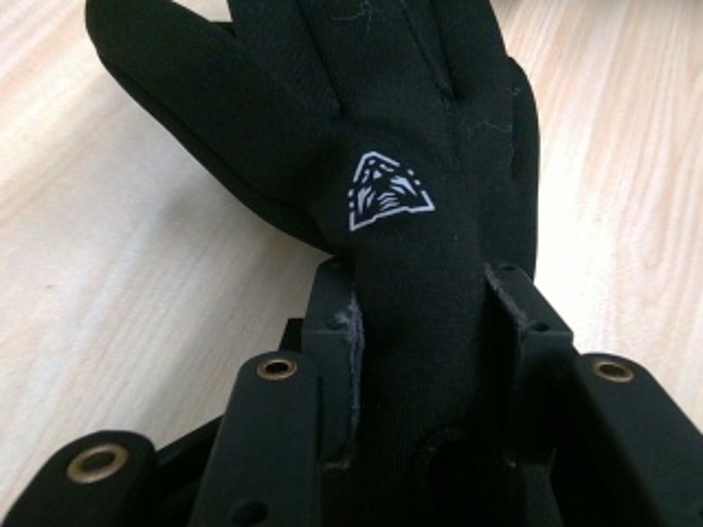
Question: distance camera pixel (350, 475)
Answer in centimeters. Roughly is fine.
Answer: 8 cm.

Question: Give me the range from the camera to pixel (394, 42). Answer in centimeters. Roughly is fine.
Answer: 11 cm.

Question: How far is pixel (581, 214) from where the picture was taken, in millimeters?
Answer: 174 mm.

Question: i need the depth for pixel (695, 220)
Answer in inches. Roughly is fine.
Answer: 7 in.

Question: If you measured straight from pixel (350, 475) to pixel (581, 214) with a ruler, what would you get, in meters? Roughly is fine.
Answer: 0.14 m.

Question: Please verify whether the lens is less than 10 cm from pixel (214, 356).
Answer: No.

